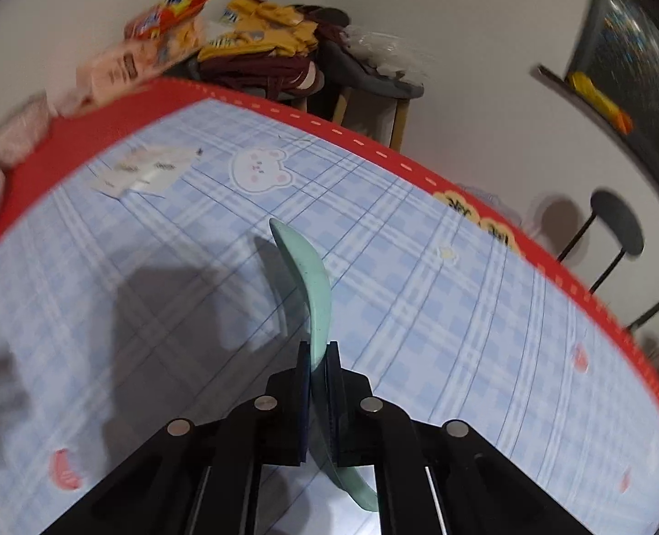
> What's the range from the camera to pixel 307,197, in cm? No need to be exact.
I'd say 21 cm.
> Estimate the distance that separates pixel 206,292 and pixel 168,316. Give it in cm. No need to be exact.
roughly 3 cm
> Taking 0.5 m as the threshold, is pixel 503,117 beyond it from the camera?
Yes.
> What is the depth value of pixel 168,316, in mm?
I'd estimate 135 mm.
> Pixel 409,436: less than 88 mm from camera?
Yes.
